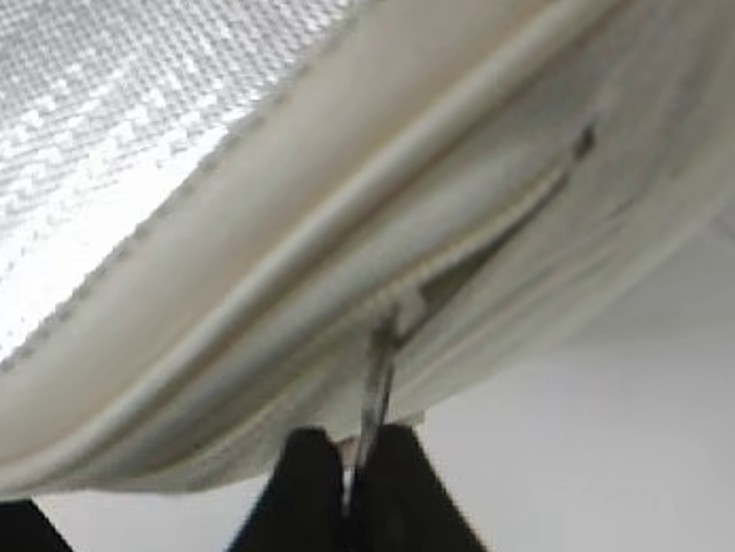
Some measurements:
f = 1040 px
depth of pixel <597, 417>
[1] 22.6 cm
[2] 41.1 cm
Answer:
[1]
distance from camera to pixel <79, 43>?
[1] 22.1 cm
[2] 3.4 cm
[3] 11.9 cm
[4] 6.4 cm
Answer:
[3]
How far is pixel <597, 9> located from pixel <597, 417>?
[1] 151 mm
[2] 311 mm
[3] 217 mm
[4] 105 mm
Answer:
[1]
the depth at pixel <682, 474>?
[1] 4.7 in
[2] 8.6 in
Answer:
[2]
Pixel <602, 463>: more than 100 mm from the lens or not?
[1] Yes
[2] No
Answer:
[1]
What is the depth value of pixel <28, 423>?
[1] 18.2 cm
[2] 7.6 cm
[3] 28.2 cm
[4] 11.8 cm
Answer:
[4]
